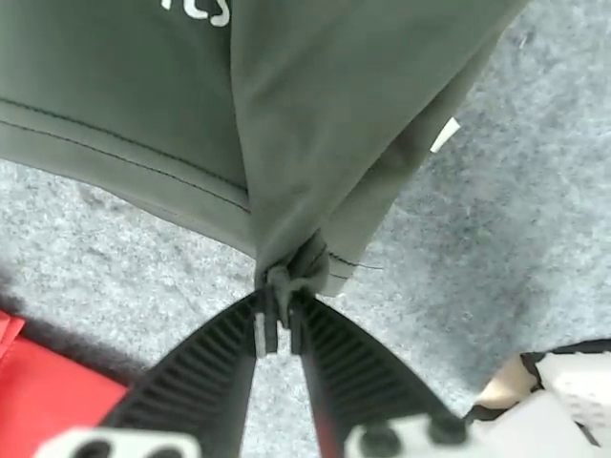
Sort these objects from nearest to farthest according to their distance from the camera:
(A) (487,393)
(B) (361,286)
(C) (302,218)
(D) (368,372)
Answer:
(D) (368,372) → (C) (302,218) → (B) (361,286) → (A) (487,393)

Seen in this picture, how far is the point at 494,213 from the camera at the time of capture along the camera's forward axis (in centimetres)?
18.7

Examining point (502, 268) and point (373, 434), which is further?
point (502, 268)

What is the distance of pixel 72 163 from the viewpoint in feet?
0.51

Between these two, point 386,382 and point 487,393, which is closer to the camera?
point 386,382

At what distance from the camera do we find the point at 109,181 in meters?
0.16

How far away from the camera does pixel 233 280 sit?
0.19 meters

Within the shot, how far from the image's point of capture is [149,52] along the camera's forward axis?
0.14 metres

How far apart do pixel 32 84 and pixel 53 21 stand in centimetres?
2.2

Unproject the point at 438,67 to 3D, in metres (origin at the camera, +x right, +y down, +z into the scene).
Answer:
(0.045, -0.055, 0.145)

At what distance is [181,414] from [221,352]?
20mm

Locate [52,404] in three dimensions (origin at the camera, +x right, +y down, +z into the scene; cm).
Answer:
(-10.7, 7.4, 18.3)

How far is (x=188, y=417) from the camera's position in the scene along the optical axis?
8.3 cm

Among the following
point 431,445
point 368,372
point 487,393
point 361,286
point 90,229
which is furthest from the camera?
point 487,393

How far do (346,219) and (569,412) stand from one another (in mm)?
162

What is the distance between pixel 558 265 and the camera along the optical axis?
0.662 ft

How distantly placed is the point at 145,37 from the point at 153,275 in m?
0.10

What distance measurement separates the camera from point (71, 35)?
5.46 inches

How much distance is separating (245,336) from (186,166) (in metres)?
0.08

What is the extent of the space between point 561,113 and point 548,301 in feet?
0.30

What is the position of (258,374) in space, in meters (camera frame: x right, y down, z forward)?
(-0.023, 0.073, 0.219)

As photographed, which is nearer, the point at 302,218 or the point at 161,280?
the point at 302,218

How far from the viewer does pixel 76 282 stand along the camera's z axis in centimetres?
19.0
